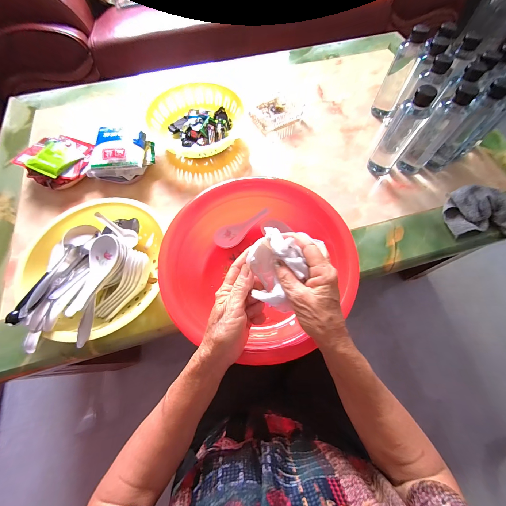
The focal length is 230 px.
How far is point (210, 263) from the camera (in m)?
0.352
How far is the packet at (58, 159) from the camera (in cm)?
51.1
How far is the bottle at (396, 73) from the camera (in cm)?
54.1
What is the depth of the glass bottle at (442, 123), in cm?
46.1
